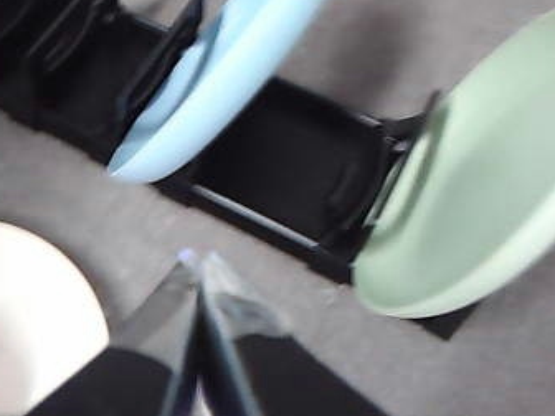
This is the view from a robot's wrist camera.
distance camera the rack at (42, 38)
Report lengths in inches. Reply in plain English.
As far as I can tell, the rack at (42, 38) is 17.7 in from the camera.
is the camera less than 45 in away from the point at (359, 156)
yes
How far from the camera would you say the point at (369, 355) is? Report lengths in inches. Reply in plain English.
Relative to the camera, the point at (369, 355) sits at a depth of 18.0 in.
